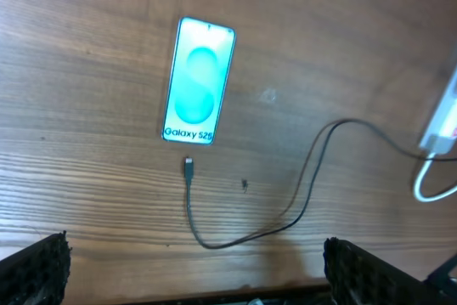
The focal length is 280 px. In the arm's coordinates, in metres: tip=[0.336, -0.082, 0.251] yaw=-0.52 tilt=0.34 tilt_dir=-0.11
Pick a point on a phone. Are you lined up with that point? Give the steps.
Phone: pixel (205, 39)
Going straight down, the gripper lands at: (136, 114)
Offset right in the image ~ 0.083 m
Offset up in the image ~ 0.086 m
Image right, in the arm's axes = (cos(yaw), sin(yaw)) = (cos(-0.52), sin(-0.52)) = (0.868, -0.497)
Image up, in the arm's axes = (-sin(yaw), cos(yaw)) = (0.497, 0.868)
Move = offset right * image right + offset up * image up = 0.083 * (0.868, -0.497) + 0.086 * (0.497, 0.868) = (0.115, 0.033) m
New position = tip + move = (0.336, -0.082) + (0.115, 0.033) = (0.451, -0.049) m
Distance to move = sqrt(0.115**2 + 0.033**2) = 0.120 m
Lined up (within 0.02 m)? 0.120 >= 0.02, so no
